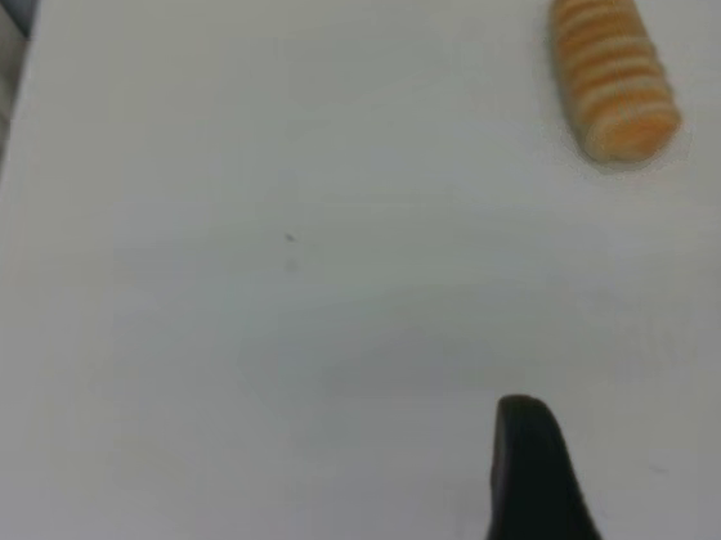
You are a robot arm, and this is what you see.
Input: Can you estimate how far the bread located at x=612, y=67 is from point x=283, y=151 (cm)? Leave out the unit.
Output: 22.8
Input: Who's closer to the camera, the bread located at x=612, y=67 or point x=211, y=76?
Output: bread located at x=612, y=67
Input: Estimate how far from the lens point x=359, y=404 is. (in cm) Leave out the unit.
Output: 46.8
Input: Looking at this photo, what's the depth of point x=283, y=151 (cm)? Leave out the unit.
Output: 56.5
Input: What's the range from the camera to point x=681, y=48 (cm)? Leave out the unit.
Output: 56.9
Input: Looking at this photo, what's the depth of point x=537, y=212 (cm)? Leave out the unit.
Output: 51.7
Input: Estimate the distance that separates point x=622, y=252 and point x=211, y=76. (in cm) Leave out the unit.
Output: 32.9
